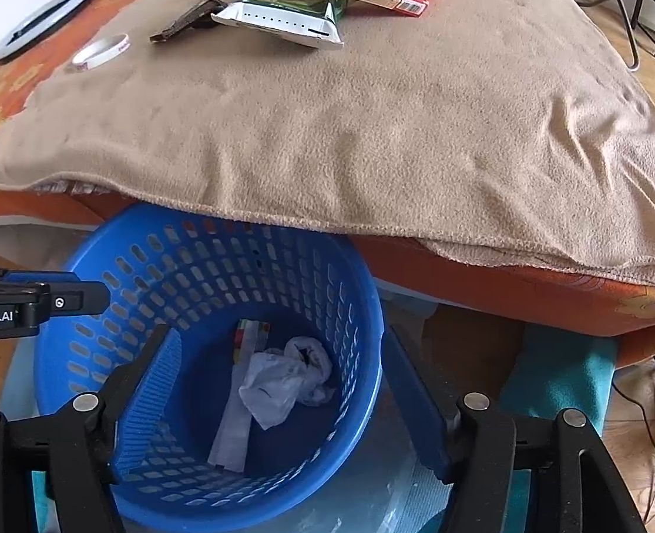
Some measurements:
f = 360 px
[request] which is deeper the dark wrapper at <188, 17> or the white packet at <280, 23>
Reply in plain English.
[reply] That's the dark wrapper.
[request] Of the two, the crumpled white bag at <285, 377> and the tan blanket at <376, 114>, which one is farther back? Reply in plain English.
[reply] The crumpled white bag lies farther out.
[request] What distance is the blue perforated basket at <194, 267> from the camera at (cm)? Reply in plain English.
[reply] 32.8 cm from the camera.
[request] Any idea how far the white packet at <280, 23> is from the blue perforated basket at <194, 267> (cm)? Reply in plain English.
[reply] The distance is about 22.9 cm.
